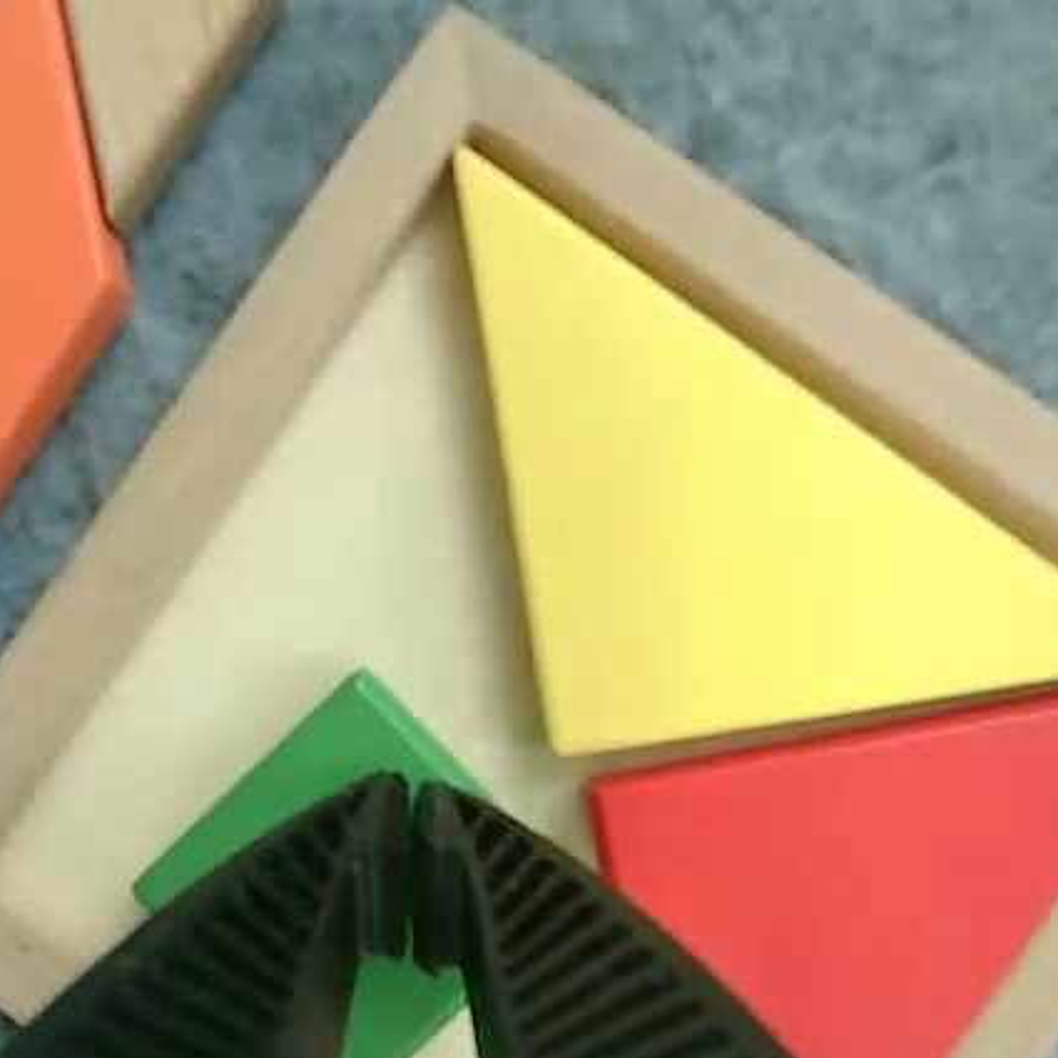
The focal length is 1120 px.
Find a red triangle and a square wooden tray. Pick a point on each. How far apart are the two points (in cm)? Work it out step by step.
Red triangle: at (899, 872), depth ≈ 12.4 cm
Square wooden tray: at (207, 449), depth ≈ 12.6 cm
Offset across the image ≈ 9.0 cm
Depth offset = 12.6 - 12.4 = 0.2 cm
Straight-line distance = sqrt(offset across the image^2 + depth offset^2) = sqrt(9.0^2 + 0.2^2) = 9.0 cm
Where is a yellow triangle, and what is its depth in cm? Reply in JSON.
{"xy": [728, 501], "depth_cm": 12.4}
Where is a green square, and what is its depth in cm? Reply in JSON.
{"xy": [280, 785], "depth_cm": 12.2}
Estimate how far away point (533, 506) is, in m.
0.124
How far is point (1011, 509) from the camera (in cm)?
12.6
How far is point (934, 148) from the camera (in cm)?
13.3
